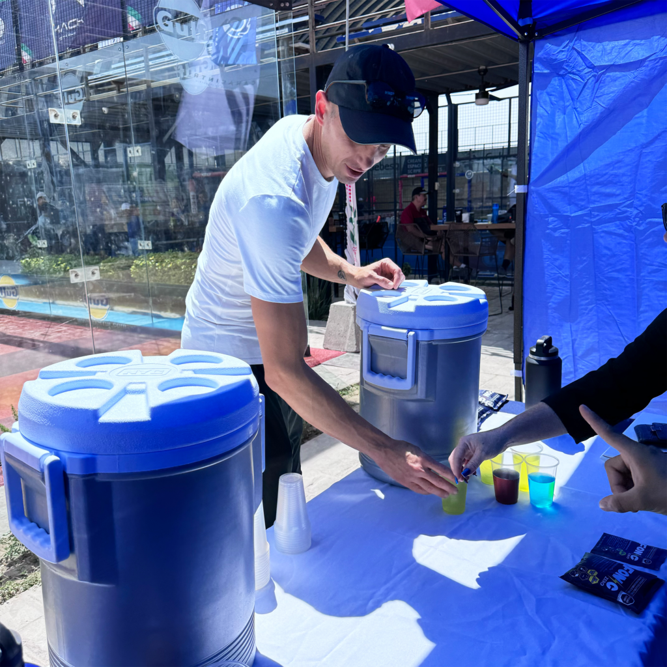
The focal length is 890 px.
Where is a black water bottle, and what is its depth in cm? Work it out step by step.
Location: (542, 371)
Edges: (533, 405), (549, 335)
Apparent size = √((549 − 533)² + (405 − 335)²) = 72 px
True size ≈ 20.2 cm
Depth = focal length × true size / apparent size = 890 × 20.2 / 72 = 249.7 cm
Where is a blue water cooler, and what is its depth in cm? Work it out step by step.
Location: (421, 364)
Edges: (395, 482), (426, 282)
Apparent size = √((426 − 395)² + (482 − 282)²) = 202 px
True size ≈ 47.3 cm
Depth = focal length × true size / apparent size = 890 × 47.3 / 202 = 208.4 cm
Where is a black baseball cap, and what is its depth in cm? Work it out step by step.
Location: (358, 96)
Edges: (352, 47), (413, 152)
Apparent size = √((413 − 352)² + (152 − 47)²) = 121 px
True size ≈ 26.9 cm
Depth = focal length × true size / apparent size = 890 × 26.9 / 121 = 197.9 cm
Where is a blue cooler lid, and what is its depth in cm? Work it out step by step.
Location: (141, 410)
Edges: (19, 415), (258, 401)
Apparent size = √((258 − 19)² + (415 − 401)²) = 239 px
True size ≈ 36.8 cm
Depth = focal length × true size / apparent size = 890 × 36.8 / 239 = 137.0 cm
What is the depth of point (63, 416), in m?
1.329
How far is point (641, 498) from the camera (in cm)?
169.3
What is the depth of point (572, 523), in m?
1.914
